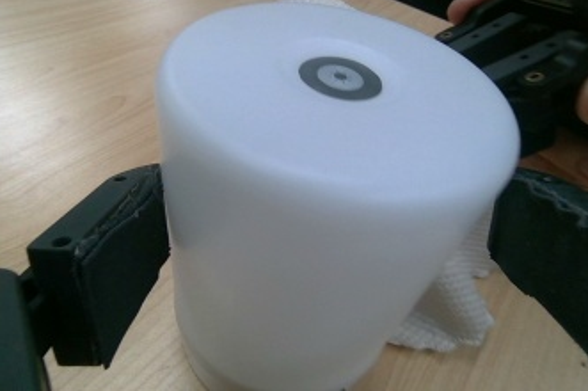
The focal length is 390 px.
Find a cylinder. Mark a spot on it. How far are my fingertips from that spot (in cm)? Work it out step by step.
Where the fingertips would meet: at (322, 203), depth ≈ 11.4 cm
Cylinder: at (313, 185), depth ≈ 5.9 cm
Forward = object depth − fingertip depth = 5.9 − 11.4 = -5.5 cm
Right of the fingertips ≈ -0.6 cm
Down from the fingertips ≈ -0.6 cm
Distance = √(forward² + right² + down²) = √((-5.5)² + (-0.6)² + (-0.6)²) = 5.6 cm
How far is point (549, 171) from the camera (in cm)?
19.1
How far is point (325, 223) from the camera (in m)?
0.061
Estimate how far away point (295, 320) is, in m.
0.095
